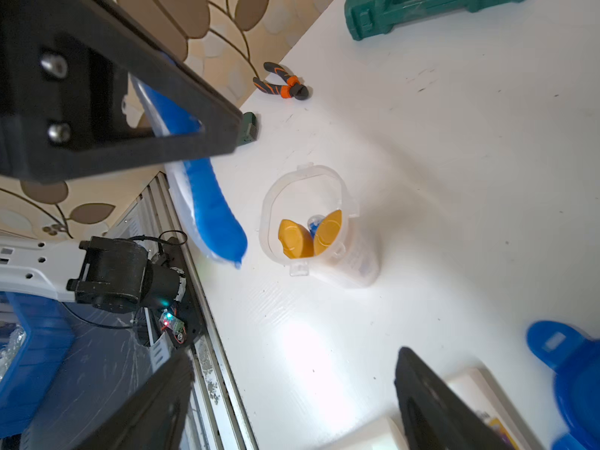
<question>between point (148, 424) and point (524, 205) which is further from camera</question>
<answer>point (524, 205)</answer>
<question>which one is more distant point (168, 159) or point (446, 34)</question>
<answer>point (446, 34)</answer>
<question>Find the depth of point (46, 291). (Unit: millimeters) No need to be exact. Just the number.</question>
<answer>287</answer>
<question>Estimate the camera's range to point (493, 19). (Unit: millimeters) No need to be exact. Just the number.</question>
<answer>329</answer>
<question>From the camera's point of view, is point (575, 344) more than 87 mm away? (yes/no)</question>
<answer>Yes.</answer>
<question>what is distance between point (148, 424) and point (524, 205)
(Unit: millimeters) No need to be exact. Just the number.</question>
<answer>320</answer>
